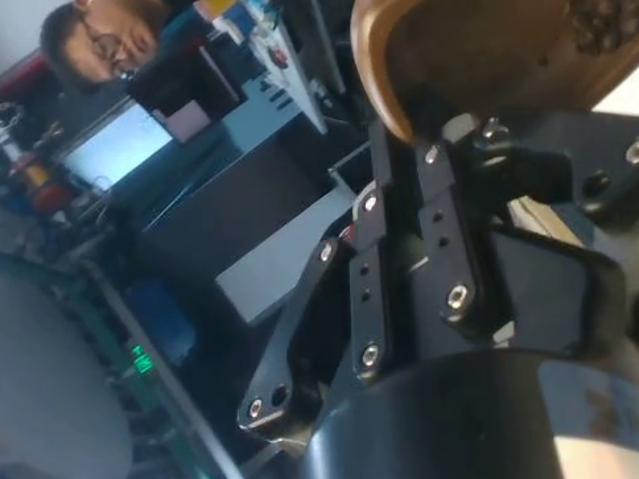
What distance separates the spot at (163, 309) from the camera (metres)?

Approximately 4.856 metres

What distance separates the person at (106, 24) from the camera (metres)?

Approximately 1.702 metres

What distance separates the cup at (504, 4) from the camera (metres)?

Approximately 0.220 metres

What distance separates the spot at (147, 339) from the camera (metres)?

Approximately 4.771 metres

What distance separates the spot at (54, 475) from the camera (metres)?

Approximately 3.502 metres

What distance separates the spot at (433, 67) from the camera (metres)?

Approximately 0.229 metres

